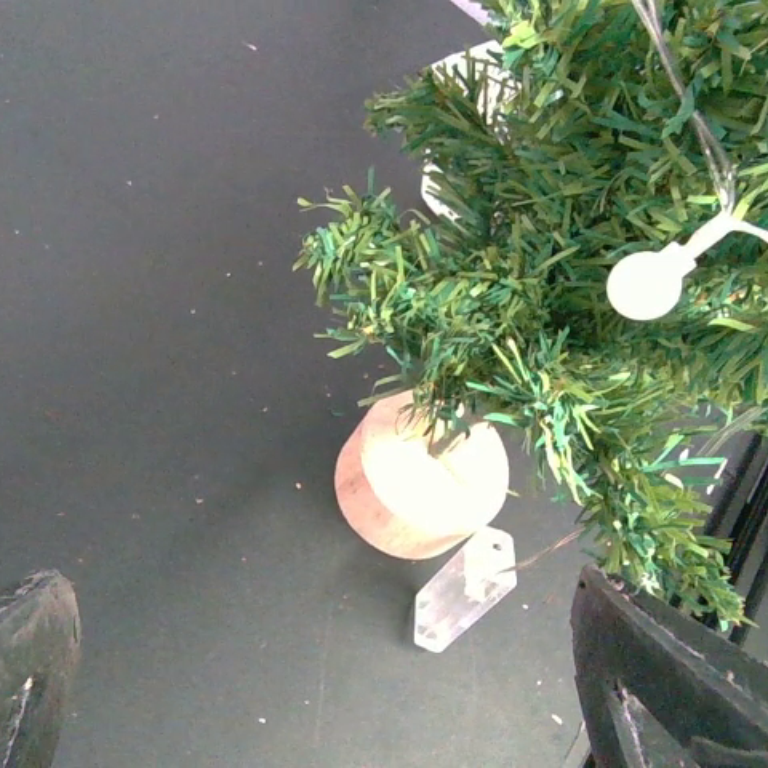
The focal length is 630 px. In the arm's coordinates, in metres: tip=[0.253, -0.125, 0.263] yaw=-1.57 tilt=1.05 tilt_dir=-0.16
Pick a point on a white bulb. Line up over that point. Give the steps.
White bulb: at (645, 280)
Spot straight below the gripper: (192, 736)
Offset right in the picture: about 0.071 m
Offset up in the picture: about 0.074 m
Picture right, in the arm's axes = (cos(yaw), sin(yaw)) = (cos(-1.57), sin(-1.57)) = (0.001, -1.000)
Picture up, in the arm's axes = (-sin(yaw), cos(yaw)) = (1.000, 0.001)
Move = offset right * picture right + offset up * picture up = 0.071 * (0.001, -1.000) + 0.074 * (1.000, 0.001) = (0.074, -0.071) m
New position = tip + move = (0.253, -0.125) + (0.074, -0.071) = (0.327, -0.196) m
Length of the move = sqrt(0.074^2 + (-0.071)^2) = 0.103 m
Already lined up (within 0.02 m)? 0.103 >= 0.02, so no
